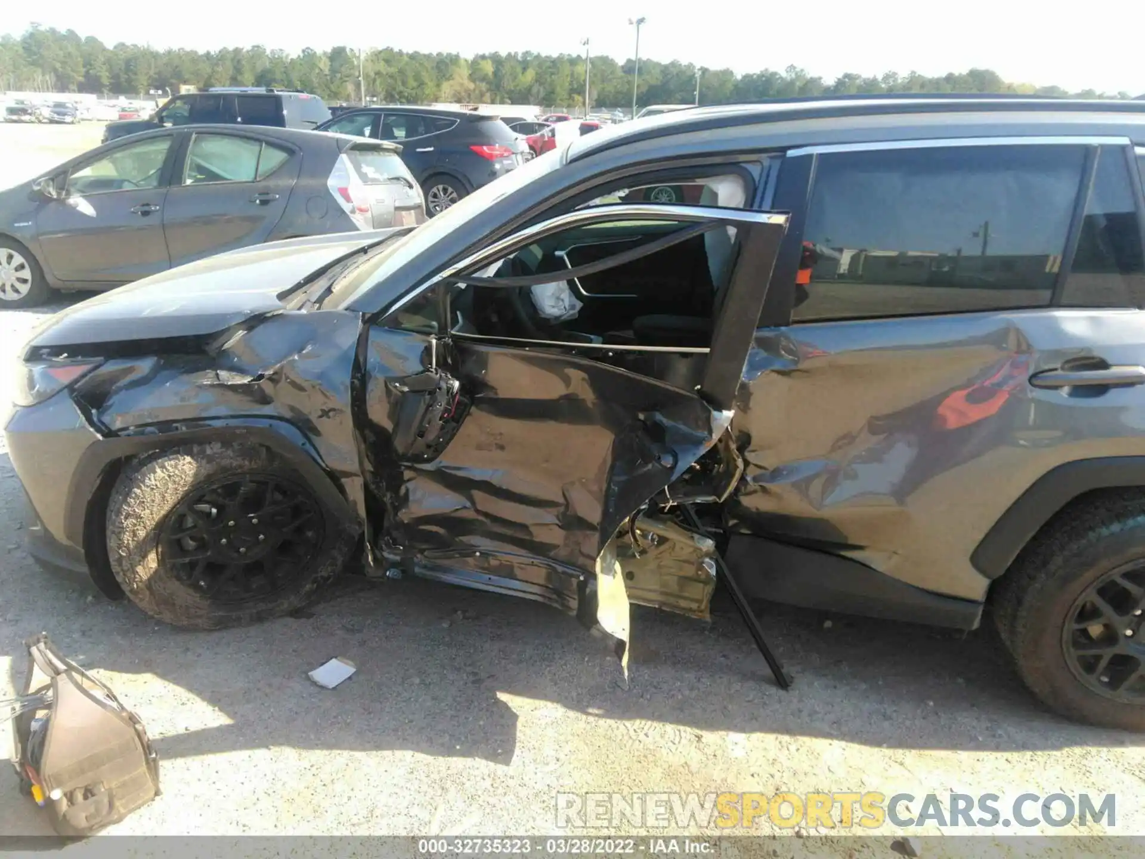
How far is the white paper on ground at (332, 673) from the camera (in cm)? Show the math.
Opposite edges: (315, 684), (352, 662)
Actual size ~ 15.1 cm
Size in the image = sqrt((352 - 315)**2 + (684 - 662)**2) = 43 px
Focal length ~ 780 px
Distance = focal length * actual size / size in the image = 780 * 15.1 / 43 = 273.9 cm
